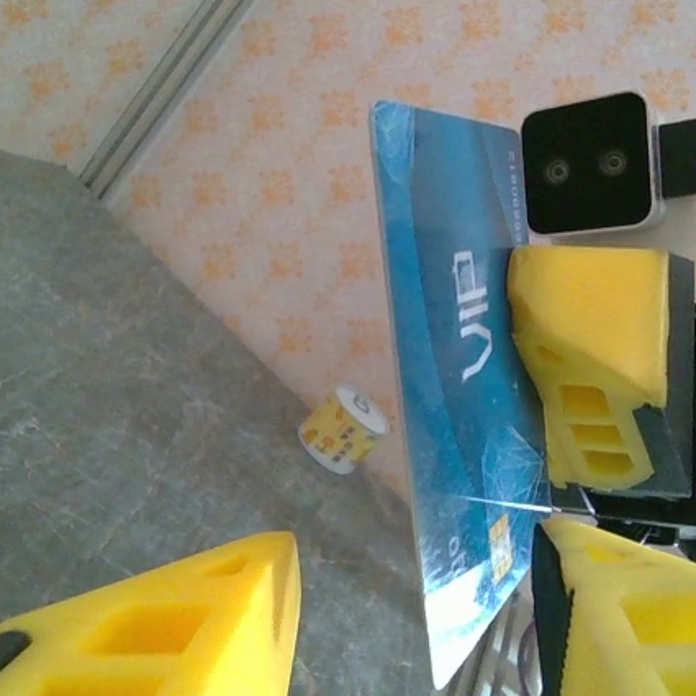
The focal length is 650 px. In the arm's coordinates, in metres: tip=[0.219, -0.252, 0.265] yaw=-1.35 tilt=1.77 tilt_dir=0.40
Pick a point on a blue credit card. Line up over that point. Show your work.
Blue credit card: at (449, 180)
Where the gripper would land: (422, 556)
Offset right in the picture ≈ -0.031 m, after correcting for the viewing angle (in raw pixels, the point is right of the landing spot)
Offset up in the picture ≈ 0.020 m
Picture right, in the arm's axes = (cos(yaw), sin(yaw)) = (cos(-1.35), sin(-1.35)) = (0.219, -0.976)
Picture up, in the arm's axes = (-sin(yaw), cos(yaw)) = (0.976, 0.219)
Move = offset right · picture right + offset up · picture up = -0.031 · (0.219, -0.976) + 0.020 · (0.976, 0.219) = (0.013, 0.035) m
Target = tip + move = (0.219, -0.252) + (0.013, 0.035) = (0.232, -0.217) m
Length of the move = √(0.013² + 0.035²) = 0.037 m
Lined up to begin with (within 0.02 m)? 0.037 ≥ 0.02, so no
